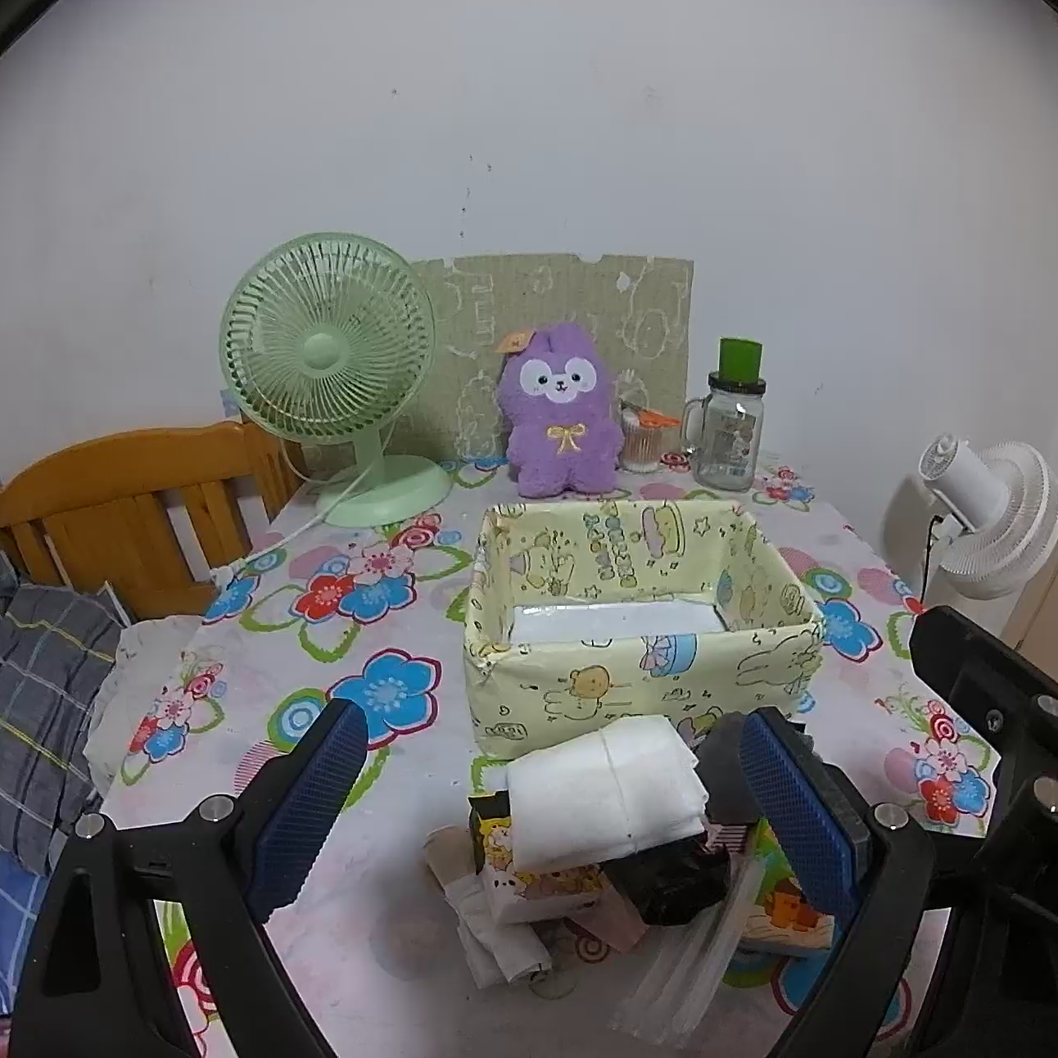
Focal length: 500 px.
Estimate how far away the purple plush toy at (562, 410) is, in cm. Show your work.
Real span ≈ 13.3 cm
Edges: (507, 420), (616, 402)
Span in pixels = √((616 − 507)² + (420 − 402)²) = 110 px
Distance from the camera = focal length × real span / span in pixels = 500 × 13.3 / 110 = 60.5 cm
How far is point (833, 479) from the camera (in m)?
0.748
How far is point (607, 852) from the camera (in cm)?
19.4
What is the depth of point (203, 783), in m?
0.260
